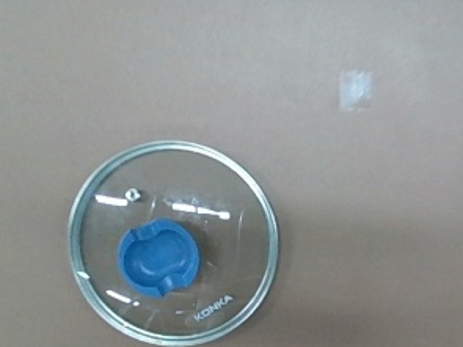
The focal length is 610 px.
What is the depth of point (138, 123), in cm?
49.2
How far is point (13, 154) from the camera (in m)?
0.496
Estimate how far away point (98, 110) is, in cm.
49.1
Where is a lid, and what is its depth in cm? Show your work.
Location: (173, 261)
Edges: (69, 243), (277, 243)
Span in the image = 277 - 69 = 208 px
Actual span ≈ 17.2 cm
Distance = focal length × actual span / span in the image = 610 × 17.2 / 208 = 50.4 cm
